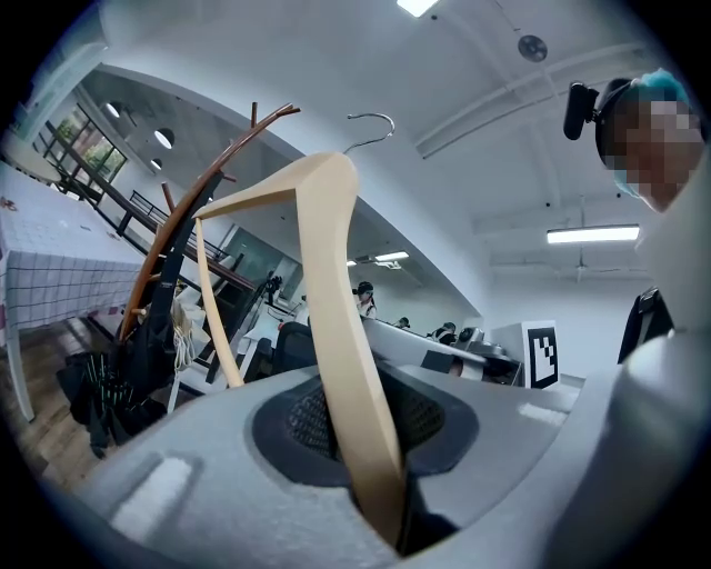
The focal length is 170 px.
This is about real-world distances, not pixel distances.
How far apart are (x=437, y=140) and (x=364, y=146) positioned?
0.944 metres

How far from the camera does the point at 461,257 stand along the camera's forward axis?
2325 millimetres

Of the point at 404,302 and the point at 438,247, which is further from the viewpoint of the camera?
the point at 404,302

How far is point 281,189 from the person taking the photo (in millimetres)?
124

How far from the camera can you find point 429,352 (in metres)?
0.123

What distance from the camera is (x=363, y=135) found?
1.533 m

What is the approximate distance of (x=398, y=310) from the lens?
4.651 metres

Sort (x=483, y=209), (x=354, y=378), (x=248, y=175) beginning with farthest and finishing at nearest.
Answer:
(x=248, y=175) > (x=483, y=209) > (x=354, y=378)

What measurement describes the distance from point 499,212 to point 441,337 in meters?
2.202

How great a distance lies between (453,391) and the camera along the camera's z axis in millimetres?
63

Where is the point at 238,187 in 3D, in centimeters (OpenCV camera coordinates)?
(-397.8, -317.0, 446.9)

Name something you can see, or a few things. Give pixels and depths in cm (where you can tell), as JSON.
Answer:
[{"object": "metal hook", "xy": [372, 128], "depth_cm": 157.8}, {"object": "coat rack", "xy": [160, 237]}, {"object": "wooden hanger", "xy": [333, 289]}]

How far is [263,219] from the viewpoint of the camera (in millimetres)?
4848

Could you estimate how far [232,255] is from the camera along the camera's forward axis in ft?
16.242

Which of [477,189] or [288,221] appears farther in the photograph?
[288,221]

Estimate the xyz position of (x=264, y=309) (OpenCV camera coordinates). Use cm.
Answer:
(-104.8, 31.1, 174.8)

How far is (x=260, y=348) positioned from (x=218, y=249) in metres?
5.794

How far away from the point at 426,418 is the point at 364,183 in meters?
1.811
